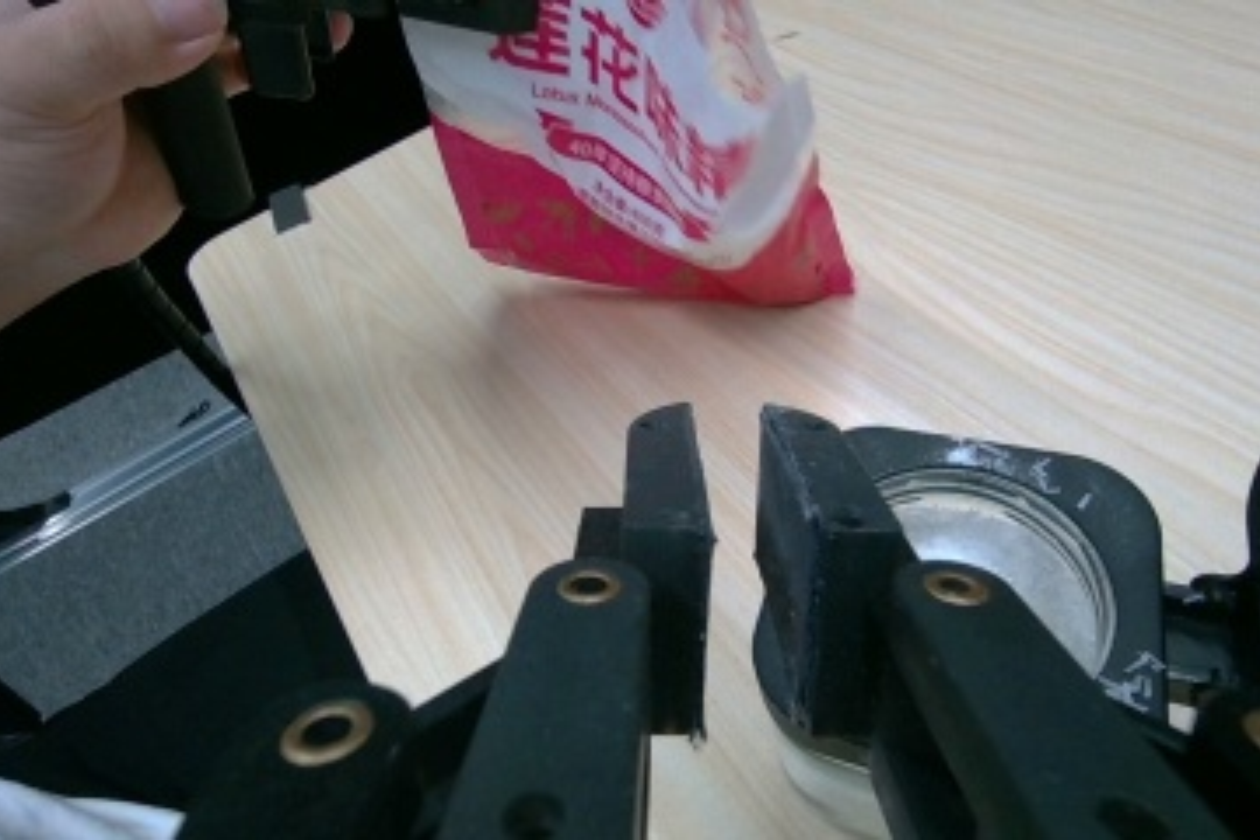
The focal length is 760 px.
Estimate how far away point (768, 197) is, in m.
0.26
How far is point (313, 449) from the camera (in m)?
0.33
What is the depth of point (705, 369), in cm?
31.5
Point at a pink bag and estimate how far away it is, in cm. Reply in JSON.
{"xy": [621, 120], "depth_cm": 24.5}
